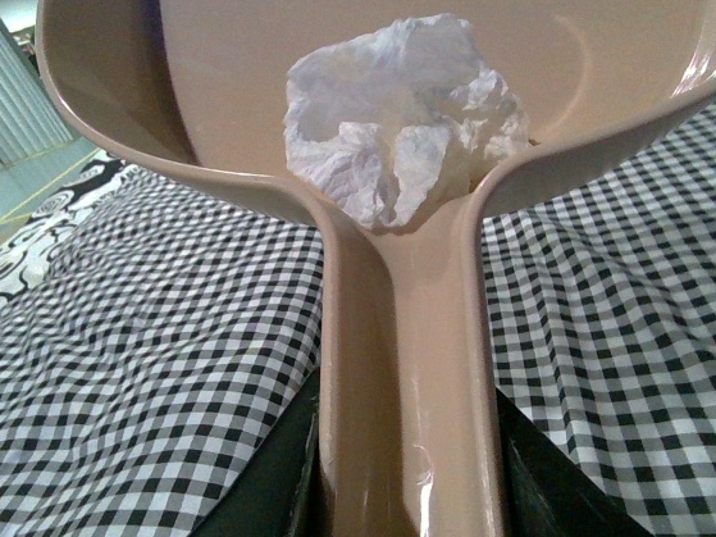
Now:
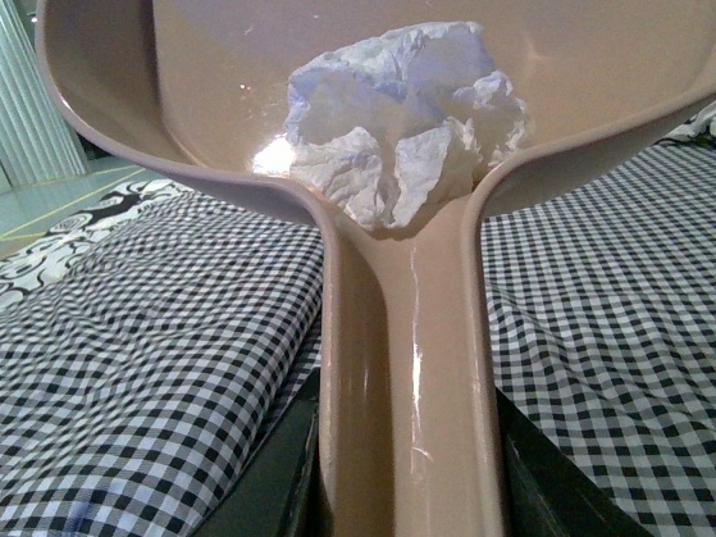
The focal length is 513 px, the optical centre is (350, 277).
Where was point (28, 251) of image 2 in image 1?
[11, 245]
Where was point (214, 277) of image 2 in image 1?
[208, 262]
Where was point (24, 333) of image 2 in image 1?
out of view
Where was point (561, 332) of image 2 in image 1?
[663, 280]
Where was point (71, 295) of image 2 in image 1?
[45, 307]
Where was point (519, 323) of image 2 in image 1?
[604, 275]
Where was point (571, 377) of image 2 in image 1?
[699, 350]
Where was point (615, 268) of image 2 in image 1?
[711, 178]
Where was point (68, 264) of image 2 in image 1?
[50, 257]
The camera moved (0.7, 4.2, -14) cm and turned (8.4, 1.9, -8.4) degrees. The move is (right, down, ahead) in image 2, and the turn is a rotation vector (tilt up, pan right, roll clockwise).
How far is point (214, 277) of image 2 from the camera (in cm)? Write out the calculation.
Same point in image 1: (208, 262)
Lens distortion: small
Corrected for the turn = (208, 262) rotated by (-8.4, -1.9, 8.4) degrees = (187, 315)
Shift in y = 315 − 277 = 38 px
Pixels from centre = 315 − 277 = 38 px
Depth = (focal length × move down − pixels from centre × move ahead) ÷ shift = (513 × 4.2 − 38 × (-14)) ÷ 38 = (2154.6 − (-532)) ÷ 38 = 2686.6 ÷ 38 = 70.7 cm
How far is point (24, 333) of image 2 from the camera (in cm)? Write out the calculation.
Same point in image 1: out of view, so can't triangulate
Depth ≈ 64.2 cm
